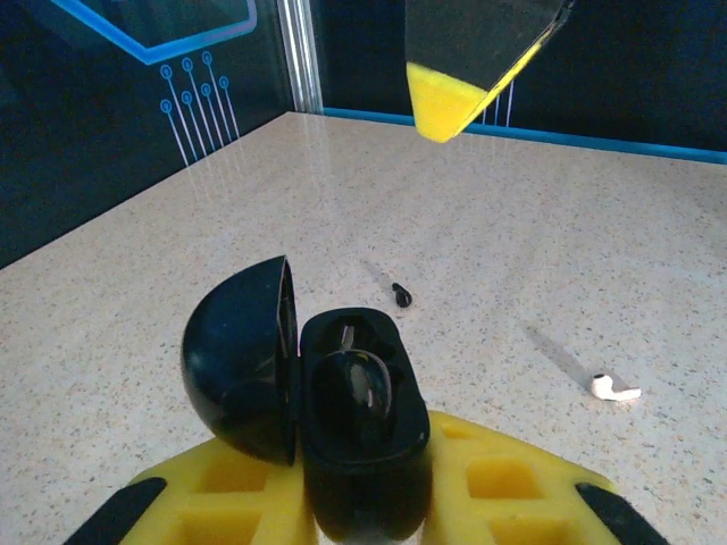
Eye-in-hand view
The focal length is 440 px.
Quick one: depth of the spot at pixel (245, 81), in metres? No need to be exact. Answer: 0.70 m
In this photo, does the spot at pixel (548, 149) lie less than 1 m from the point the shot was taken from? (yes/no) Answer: yes
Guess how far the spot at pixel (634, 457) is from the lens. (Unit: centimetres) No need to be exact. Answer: 25 cm
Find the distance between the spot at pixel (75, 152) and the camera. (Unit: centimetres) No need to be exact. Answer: 51 cm
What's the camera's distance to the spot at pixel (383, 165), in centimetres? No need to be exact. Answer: 59 cm
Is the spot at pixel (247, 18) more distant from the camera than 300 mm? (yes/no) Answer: yes
